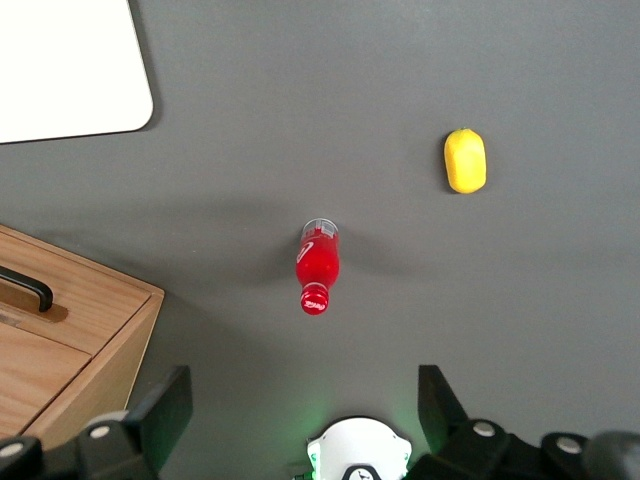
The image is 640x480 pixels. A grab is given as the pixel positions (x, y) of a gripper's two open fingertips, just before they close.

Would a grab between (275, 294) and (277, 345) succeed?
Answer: No

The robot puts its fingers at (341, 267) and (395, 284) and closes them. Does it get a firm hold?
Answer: No

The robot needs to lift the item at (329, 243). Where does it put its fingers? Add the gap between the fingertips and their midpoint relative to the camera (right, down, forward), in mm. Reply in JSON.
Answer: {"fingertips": [[290, 275], [344, 292]], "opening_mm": 61, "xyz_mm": [-8, 47, 412]}

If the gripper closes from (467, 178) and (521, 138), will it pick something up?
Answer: No

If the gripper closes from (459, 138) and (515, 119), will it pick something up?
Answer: No

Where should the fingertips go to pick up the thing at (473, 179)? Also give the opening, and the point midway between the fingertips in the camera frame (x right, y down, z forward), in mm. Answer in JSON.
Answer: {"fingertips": [[429, 167], [492, 154]], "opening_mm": 81, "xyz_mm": [176, -103, 497]}

